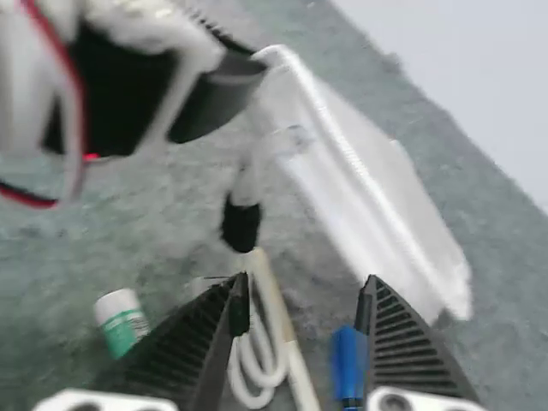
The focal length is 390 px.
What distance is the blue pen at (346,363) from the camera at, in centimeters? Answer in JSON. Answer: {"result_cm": 21.6}
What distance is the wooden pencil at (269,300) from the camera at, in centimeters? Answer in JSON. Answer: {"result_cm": 22.5}
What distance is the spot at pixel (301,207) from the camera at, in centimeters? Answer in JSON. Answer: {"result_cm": 27.7}
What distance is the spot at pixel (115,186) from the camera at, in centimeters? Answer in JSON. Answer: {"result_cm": 24.2}
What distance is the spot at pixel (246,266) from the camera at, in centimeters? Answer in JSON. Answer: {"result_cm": 23.5}
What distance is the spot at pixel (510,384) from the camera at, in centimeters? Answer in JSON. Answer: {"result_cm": 25.6}
